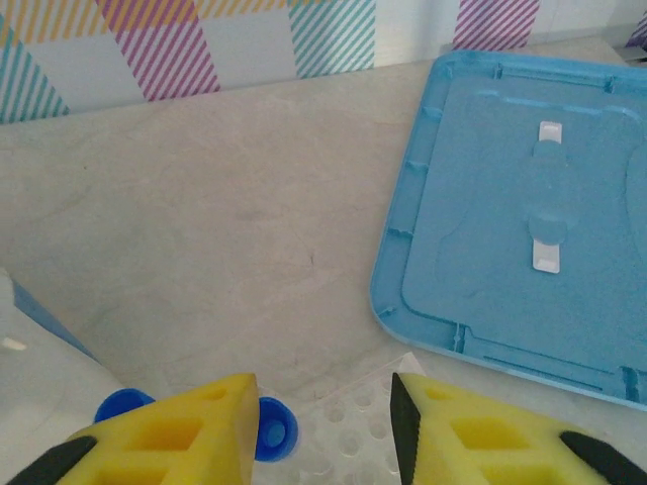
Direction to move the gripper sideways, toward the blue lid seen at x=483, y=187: right.
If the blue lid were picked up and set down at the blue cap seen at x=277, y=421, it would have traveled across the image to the left.
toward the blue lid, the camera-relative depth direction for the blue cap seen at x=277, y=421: farther
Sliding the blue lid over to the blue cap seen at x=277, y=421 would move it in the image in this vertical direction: down.
